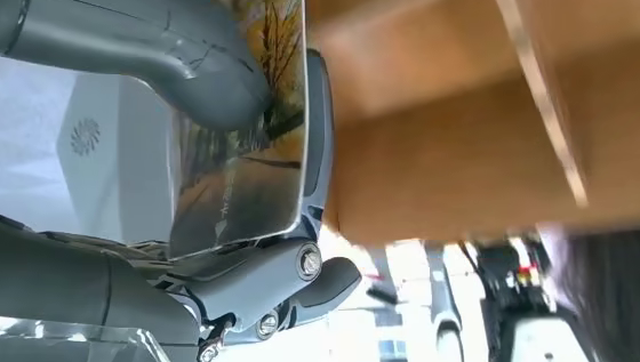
Relative to the camera, the spot at 396,267 sits at a depth of 379.3 centimetres.
Given the spot at 378,122 and the spot at 583,136, the farther one from the lens is the spot at 378,122.
Of the spot at 388,191 and the spot at 573,43, the one farther from the camera is the spot at 388,191.
In this image, the depth of the spot at 529,200 is roughly 23.2 centimetres.
From where the picture was taken, the spot at 463,137 is about 24.7 centimetres away.
